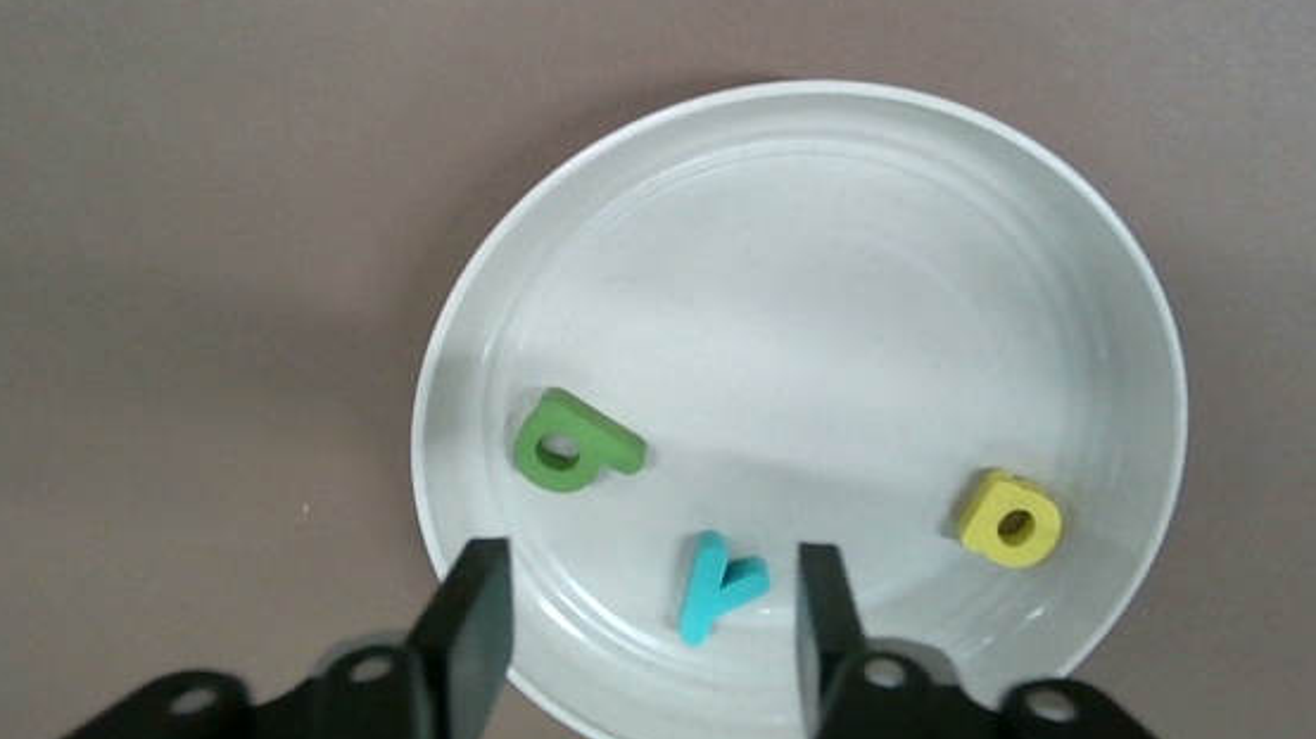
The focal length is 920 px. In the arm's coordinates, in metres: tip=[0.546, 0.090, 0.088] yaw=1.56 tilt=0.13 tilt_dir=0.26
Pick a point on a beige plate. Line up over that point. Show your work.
Beige plate: at (903, 231)
Spot straight below the gripper: (663, 397)
Gap right in the image ≈ 0.065 m
Gap up in the image ≈ 0.046 m
Image right, in the arm's axes = (cos(yaw), sin(yaw)) = (cos(1.56), sin(1.56)) = (0.011, 1.000)
Image up, in the arm's axes = (-sin(yaw), cos(yaw)) = (-1.000, 0.011)
Move = gap right × image right + gap up × image up = 0.065 × (0.011, 1.000) + 0.046 × (-1.000, 0.011) = (-0.045, 0.066) m
Target = tip + move = (0.546, 0.090) + (-0.045, 0.066) = (0.501, 0.156) m
Length of the move = √((-0.045)² + 0.066²) = 0.080 m
Already lined up (within 0.02 m)? 0.080 ≥ 0.02, so no
